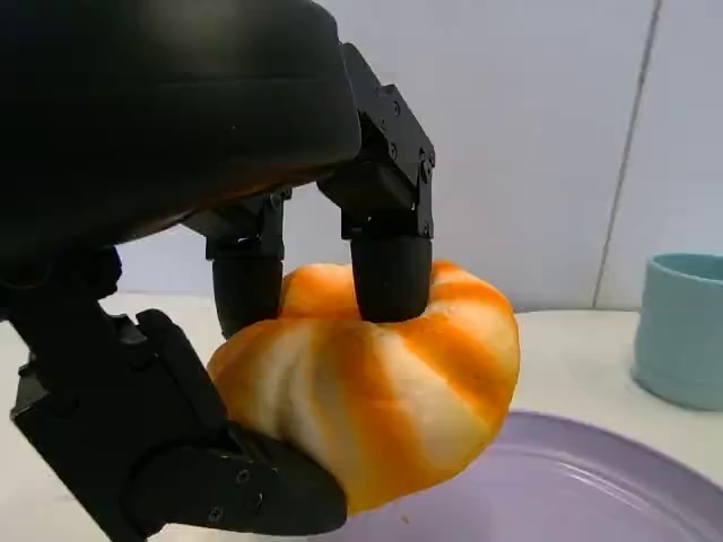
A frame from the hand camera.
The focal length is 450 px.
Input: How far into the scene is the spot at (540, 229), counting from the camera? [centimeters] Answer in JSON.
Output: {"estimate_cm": 49.1}
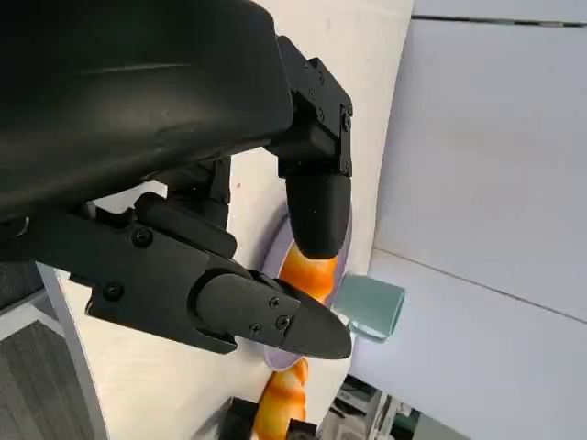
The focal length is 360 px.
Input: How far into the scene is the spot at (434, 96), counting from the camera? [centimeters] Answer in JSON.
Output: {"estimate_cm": 58.6}
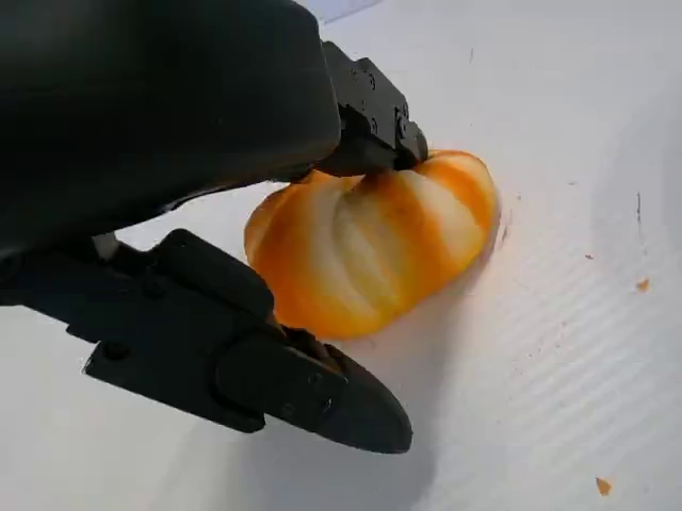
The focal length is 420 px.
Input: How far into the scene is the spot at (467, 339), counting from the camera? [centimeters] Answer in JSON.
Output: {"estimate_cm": 15.4}
